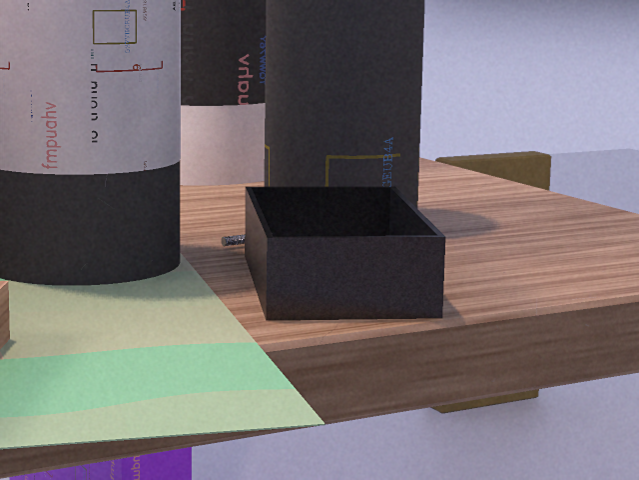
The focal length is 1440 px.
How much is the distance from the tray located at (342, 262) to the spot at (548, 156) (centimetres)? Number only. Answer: 252.7
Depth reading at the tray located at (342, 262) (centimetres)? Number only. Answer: 47.4
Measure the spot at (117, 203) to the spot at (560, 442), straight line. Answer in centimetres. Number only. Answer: 238.0
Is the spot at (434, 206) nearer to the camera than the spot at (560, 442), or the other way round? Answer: spot at (434, 206)
